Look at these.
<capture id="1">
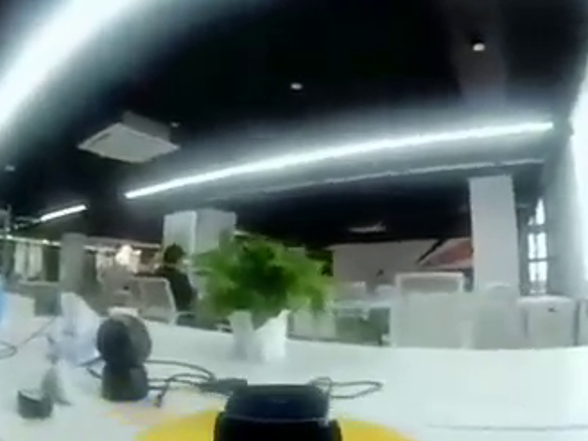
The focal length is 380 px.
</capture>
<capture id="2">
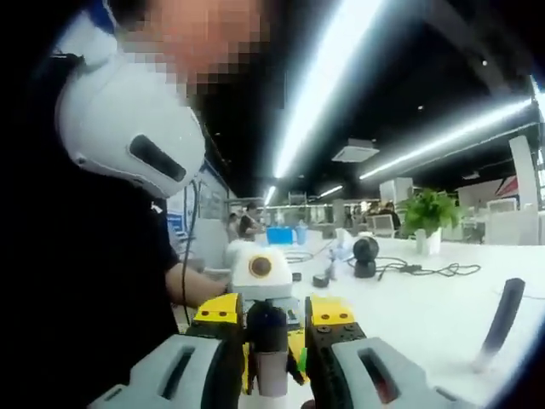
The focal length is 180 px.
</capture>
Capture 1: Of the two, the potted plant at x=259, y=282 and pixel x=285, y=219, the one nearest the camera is the potted plant at x=259, y=282.
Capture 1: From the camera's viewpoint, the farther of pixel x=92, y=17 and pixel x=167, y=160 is pixel x=167, y=160.
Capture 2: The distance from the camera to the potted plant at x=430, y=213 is 1.9 ft.
